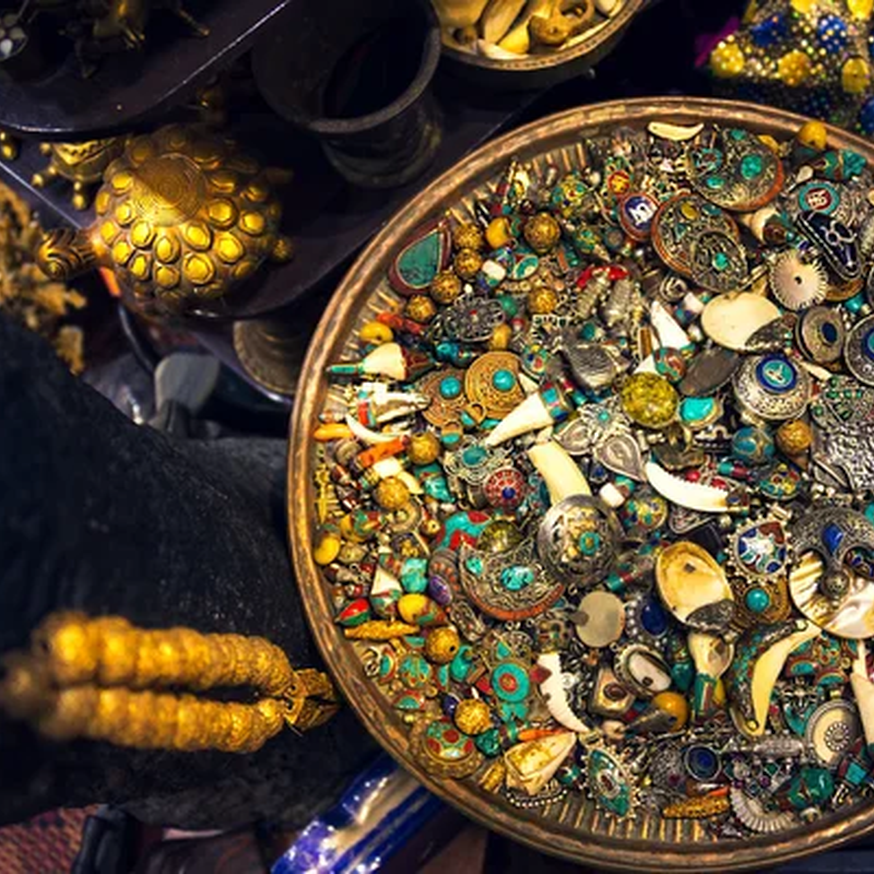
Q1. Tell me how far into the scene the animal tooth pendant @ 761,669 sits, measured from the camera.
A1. 85.0cm.

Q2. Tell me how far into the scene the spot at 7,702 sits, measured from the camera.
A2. 58.6cm.

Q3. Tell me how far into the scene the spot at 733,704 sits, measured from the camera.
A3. 85.4cm.

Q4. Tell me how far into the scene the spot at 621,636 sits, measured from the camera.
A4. 86.9cm.

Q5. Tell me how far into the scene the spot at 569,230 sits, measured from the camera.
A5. 92.5cm.

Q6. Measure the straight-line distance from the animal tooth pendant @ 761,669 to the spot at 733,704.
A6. 2.6cm.

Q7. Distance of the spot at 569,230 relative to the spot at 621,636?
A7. 24.6cm.

